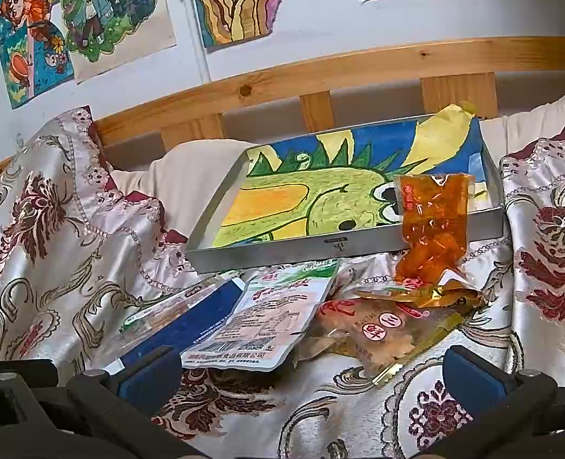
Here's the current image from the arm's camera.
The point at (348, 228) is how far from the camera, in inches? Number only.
17.5
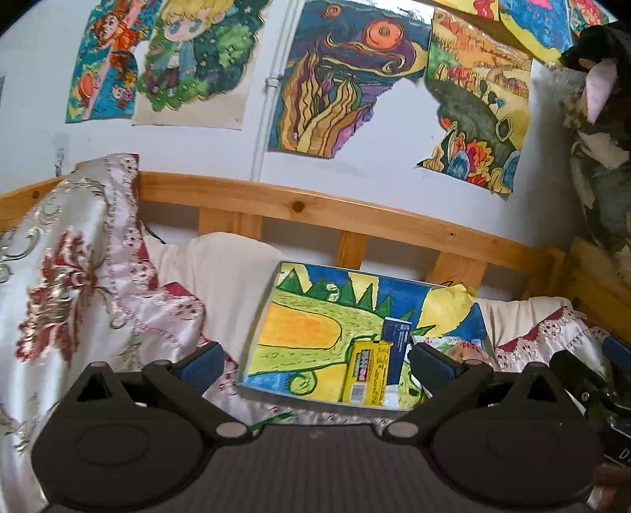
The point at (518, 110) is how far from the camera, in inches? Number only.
17.5
